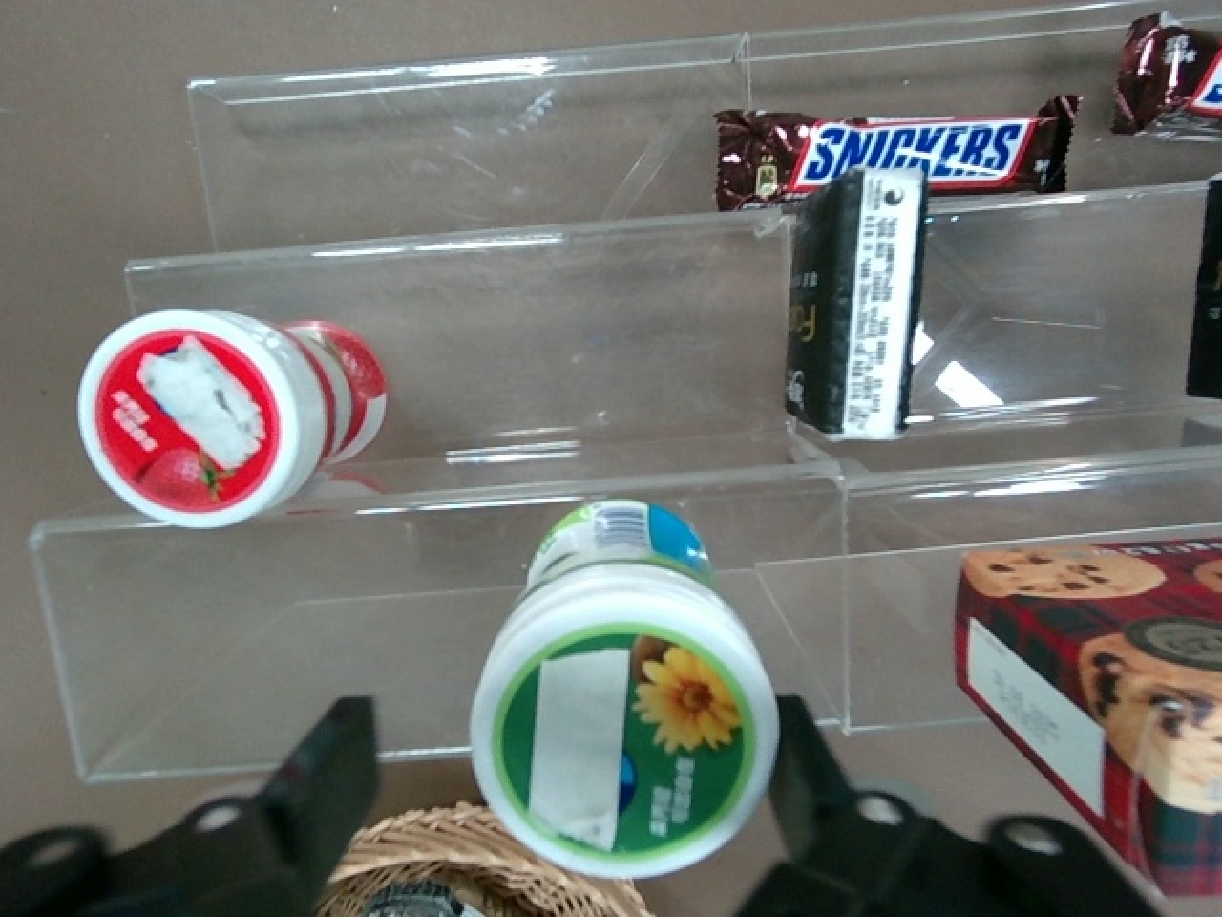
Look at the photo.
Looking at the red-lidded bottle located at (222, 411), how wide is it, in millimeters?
Around 53mm across.

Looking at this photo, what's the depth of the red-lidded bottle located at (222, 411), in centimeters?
Maybe 18cm.

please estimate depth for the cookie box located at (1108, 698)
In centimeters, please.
Looks like 14cm.

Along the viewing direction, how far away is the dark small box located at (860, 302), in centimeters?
That's 20cm.

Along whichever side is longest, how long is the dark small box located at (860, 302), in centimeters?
I'd guess 7cm.

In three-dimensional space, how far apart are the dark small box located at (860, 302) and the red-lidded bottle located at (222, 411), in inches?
roughly 7in

